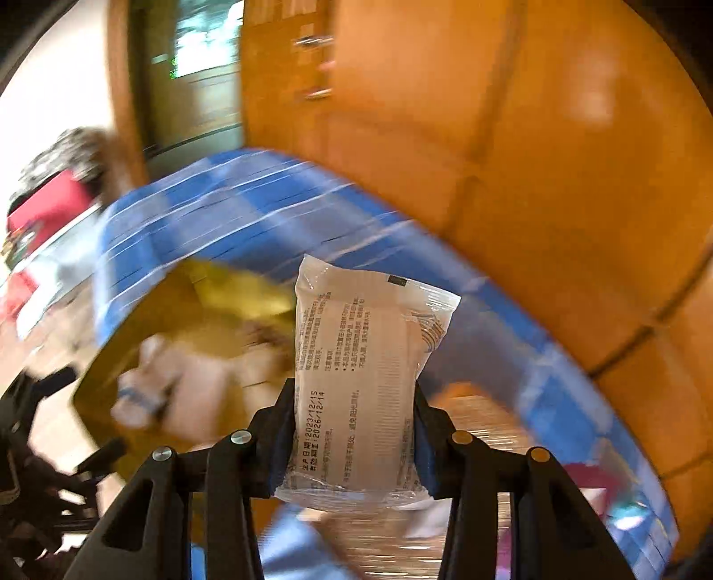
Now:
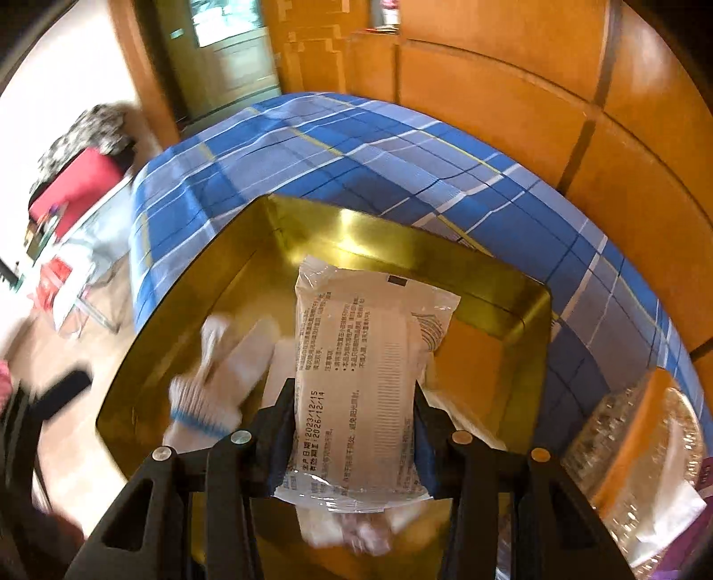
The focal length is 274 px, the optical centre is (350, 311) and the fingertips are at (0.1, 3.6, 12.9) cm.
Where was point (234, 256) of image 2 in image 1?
[175, 298]
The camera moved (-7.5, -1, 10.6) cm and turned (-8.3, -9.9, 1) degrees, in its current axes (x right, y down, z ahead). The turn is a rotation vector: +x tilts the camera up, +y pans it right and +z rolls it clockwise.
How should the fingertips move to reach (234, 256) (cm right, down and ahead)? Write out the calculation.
Match in image 1: (175, 298)
Lens distortion: too large to triangulate
Estimated depth ~ 24.5 cm
Right of the camera ~ -11.2 cm
Down from the camera ~ -5.3 cm
Offset = (right, down, depth) - fingertips = (-11.2, -5.3, 24.5) - (0.1, 3.6, 12.9) = (-11.3, -8.9, 11.6) cm
Between the fingers? no
